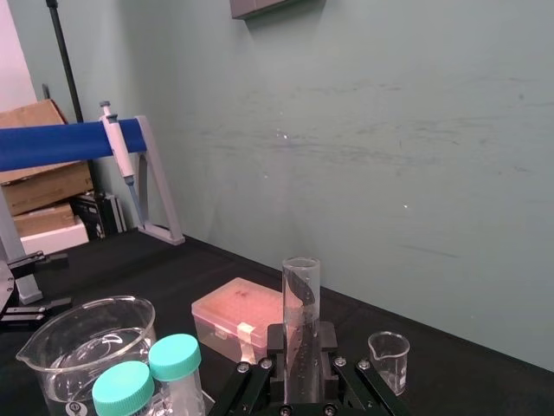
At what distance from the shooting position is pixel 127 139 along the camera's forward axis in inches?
27.12

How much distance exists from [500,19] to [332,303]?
1.642ft

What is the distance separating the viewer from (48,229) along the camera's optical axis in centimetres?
159.7

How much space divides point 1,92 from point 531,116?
280.5cm

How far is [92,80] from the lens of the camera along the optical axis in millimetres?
1581

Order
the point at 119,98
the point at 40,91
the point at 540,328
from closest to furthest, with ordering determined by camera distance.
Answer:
the point at 540,328, the point at 119,98, the point at 40,91

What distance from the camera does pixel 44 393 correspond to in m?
0.246

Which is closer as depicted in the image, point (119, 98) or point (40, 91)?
point (119, 98)

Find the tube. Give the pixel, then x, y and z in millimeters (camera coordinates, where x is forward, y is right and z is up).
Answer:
(299, 295), at (154, 9, -37)

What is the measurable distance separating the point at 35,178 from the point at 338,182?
152.2 centimetres

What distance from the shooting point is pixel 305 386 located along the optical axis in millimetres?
156

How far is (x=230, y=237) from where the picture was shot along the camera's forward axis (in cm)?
117.5

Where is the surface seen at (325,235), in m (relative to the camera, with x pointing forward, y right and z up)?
(0.878, 0.117, -0.056)

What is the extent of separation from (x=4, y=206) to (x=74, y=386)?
0.431 metres

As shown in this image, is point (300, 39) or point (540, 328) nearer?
point (540, 328)

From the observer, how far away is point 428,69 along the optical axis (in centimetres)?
60.3

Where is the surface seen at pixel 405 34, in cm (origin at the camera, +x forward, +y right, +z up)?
(61.1, 22.6, 32.4)

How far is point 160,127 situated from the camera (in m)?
1.281
